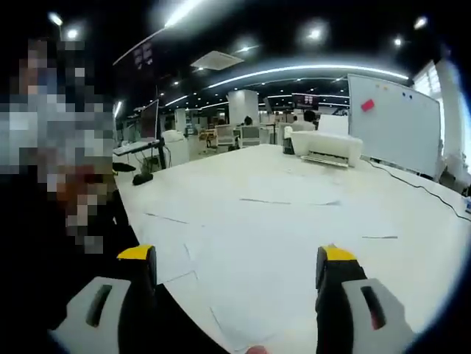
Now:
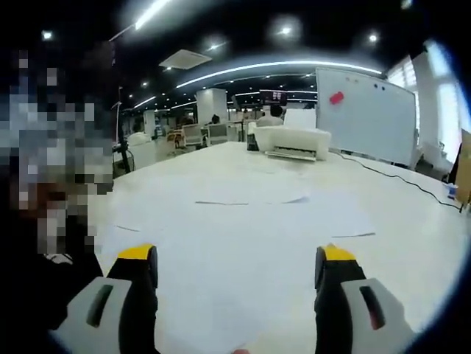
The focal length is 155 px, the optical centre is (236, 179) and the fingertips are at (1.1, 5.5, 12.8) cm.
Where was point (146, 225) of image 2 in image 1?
[184, 218]
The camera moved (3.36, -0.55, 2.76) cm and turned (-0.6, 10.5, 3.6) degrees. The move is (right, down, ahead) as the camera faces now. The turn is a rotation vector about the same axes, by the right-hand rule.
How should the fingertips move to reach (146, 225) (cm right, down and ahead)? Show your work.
Match in image 1: (184, 218)
Lens distortion: too large to triangulate
Depth ~ 28.7 cm
Right of the camera ~ -19.5 cm
Down from the camera ~ 10.1 cm
Offset = (right, down, depth) - fingertips = (-19.5, 10.1, 28.7) - (1.1, 5.5, 12.8) = (-20.6, 4.6, 15.9) cm
Would the fingertips close on that exact spot? no
